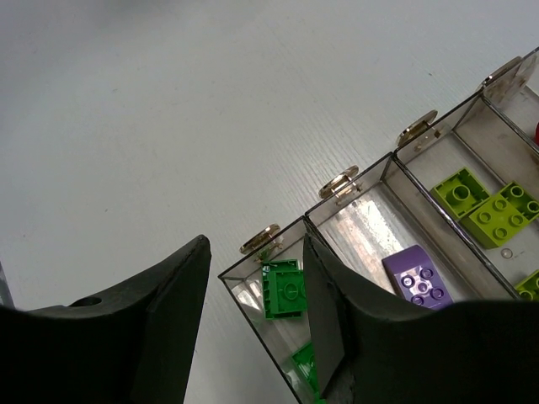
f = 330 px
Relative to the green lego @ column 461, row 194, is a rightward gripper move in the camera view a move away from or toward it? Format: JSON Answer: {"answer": "toward"}
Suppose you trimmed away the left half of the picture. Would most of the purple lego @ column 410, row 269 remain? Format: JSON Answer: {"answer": "yes"}
